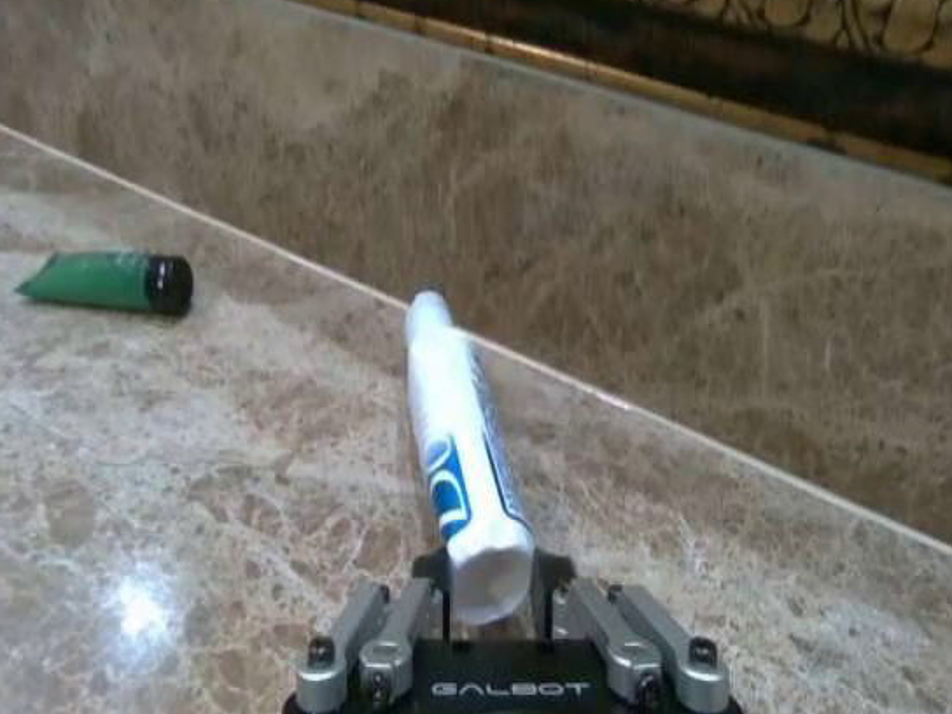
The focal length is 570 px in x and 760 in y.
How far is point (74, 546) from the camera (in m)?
0.25
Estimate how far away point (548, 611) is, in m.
0.18
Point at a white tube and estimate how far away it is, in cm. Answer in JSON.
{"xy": [475, 497], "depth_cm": 20.7}
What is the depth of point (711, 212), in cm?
26.3
